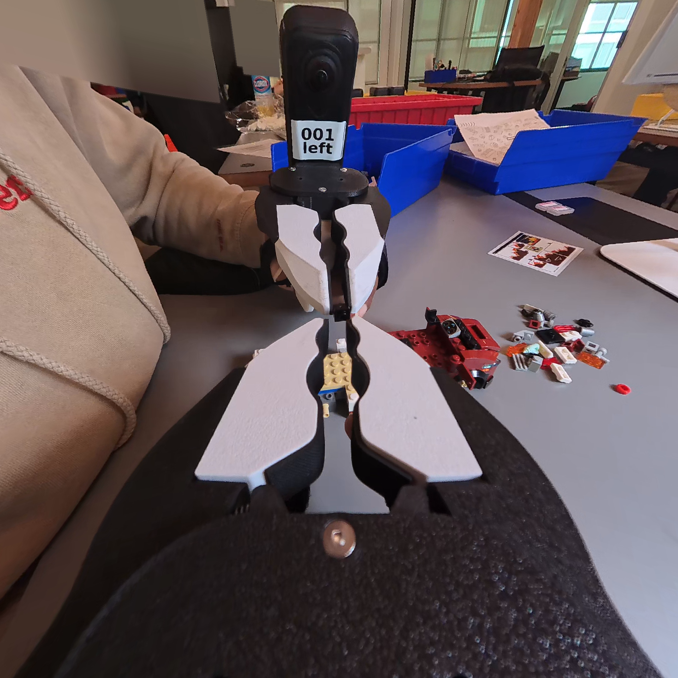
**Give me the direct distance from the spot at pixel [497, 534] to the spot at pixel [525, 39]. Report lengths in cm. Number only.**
499.8

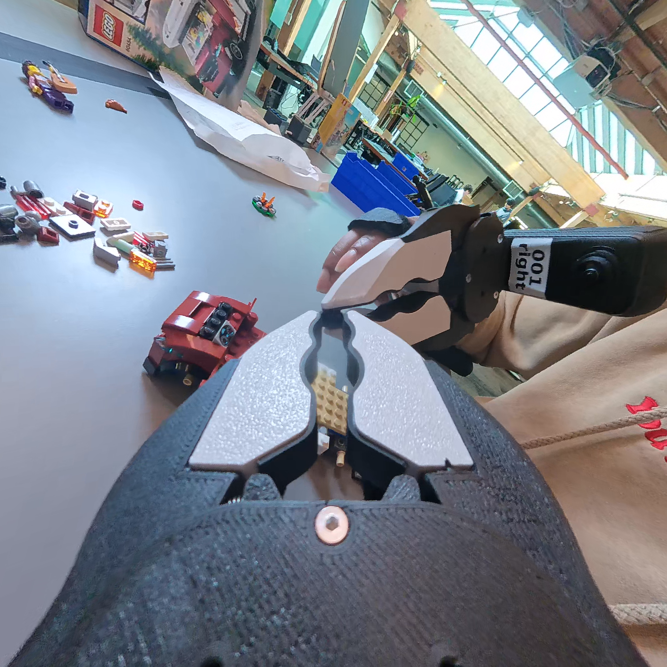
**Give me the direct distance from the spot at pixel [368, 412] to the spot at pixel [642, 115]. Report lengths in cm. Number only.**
603.2

